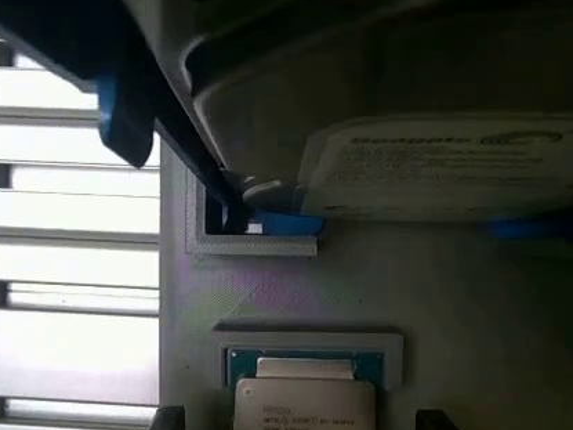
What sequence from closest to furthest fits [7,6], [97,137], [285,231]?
1. [7,6]
2. [285,231]
3. [97,137]

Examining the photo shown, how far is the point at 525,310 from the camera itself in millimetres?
172

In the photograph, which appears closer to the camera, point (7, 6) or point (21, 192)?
point (7, 6)

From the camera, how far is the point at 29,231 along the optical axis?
179mm

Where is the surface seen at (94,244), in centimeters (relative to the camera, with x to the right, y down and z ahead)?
(-6.4, 1.0, 17.9)

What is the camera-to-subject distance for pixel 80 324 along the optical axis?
0.581 ft

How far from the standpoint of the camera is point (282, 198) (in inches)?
4.50

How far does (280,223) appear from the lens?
161mm

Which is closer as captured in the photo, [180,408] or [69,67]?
[69,67]

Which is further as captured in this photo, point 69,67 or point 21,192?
point 21,192

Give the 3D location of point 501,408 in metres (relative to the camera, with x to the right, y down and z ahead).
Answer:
(0.068, 0.061, 0.170)

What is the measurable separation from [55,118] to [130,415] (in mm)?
103

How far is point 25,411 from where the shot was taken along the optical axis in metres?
0.179

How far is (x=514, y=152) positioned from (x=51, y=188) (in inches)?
6.07

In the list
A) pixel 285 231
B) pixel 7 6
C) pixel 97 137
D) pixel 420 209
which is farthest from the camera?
pixel 97 137

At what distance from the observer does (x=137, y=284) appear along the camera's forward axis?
0.178 meters

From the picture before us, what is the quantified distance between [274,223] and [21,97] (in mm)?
97

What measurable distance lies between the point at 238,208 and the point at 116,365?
7.4cm

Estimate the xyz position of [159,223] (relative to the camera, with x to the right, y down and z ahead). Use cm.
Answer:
(-4.2, 0.3, 17.8)

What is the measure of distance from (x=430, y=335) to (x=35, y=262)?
0.132 meters

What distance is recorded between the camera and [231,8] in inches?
1.43

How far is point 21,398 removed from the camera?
0.580 feet
